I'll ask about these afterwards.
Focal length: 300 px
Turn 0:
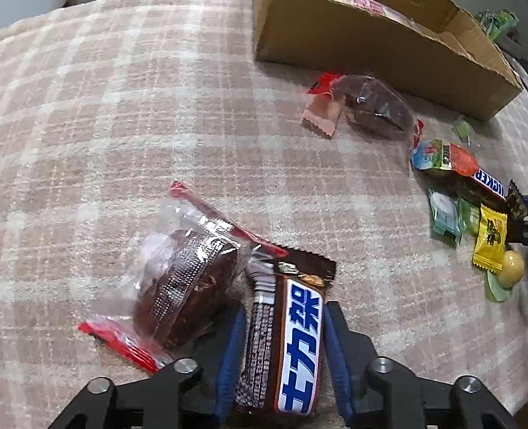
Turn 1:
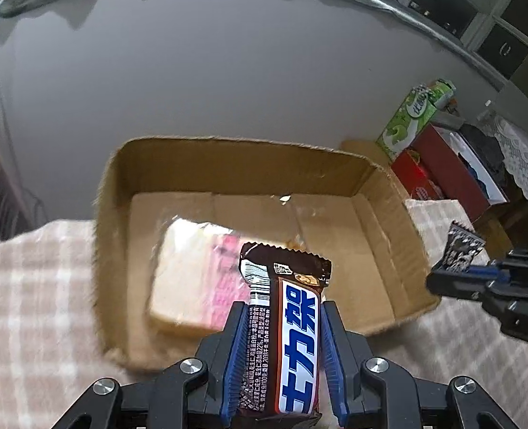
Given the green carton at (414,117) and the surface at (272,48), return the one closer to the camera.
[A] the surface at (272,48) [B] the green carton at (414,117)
A
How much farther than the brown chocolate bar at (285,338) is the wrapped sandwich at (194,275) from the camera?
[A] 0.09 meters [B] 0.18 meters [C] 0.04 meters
A
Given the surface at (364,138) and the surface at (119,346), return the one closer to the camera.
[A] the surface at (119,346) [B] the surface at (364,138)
A
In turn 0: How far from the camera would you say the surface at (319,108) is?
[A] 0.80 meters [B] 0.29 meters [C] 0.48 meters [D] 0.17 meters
D
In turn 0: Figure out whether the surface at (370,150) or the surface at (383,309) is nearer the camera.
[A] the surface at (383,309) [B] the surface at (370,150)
A
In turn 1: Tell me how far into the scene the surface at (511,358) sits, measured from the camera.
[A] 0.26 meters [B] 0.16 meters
A
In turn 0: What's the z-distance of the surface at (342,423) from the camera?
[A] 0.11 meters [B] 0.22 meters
A
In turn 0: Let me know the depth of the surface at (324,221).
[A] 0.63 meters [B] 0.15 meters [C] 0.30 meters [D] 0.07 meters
B
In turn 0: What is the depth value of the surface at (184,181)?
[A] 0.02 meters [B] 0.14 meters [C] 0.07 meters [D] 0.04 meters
B
